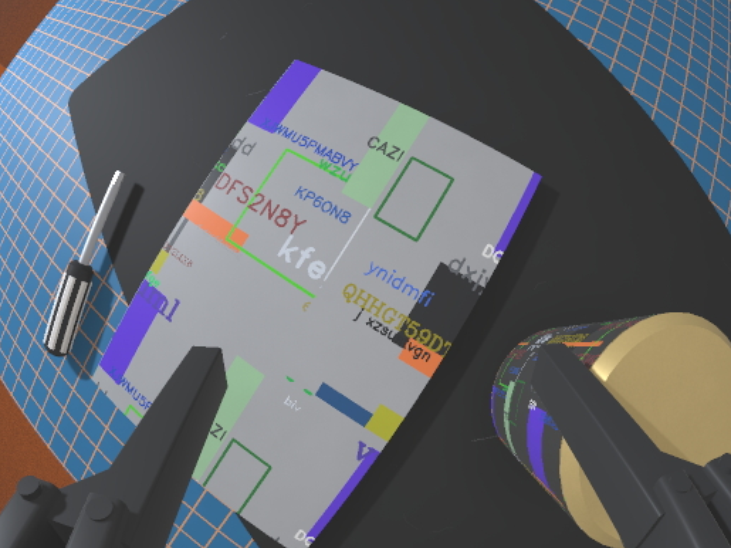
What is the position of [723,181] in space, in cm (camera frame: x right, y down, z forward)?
(24.8, -6.0, 19.9)

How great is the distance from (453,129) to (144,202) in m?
0.20

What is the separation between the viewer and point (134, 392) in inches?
8.29

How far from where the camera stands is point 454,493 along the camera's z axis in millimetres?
192

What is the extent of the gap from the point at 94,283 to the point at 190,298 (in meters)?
0.09

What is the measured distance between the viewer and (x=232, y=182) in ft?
0.74

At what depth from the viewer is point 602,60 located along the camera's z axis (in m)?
0.22

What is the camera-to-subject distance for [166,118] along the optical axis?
0.25 meters

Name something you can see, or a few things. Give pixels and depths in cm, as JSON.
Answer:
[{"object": "can", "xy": [653, 384], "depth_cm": 9.0}, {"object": "screwdriver", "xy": [77, 283], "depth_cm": 21.9}, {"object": "book", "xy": [318, 290], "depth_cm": 20.9}]

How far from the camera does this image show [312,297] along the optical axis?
0.21m

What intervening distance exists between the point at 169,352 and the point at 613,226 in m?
0.27

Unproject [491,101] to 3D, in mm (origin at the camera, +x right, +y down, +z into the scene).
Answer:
(78, -104, 225)

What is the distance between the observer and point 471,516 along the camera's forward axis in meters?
0.19

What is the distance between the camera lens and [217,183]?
0.741 feet

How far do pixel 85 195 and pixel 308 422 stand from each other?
0.754ft
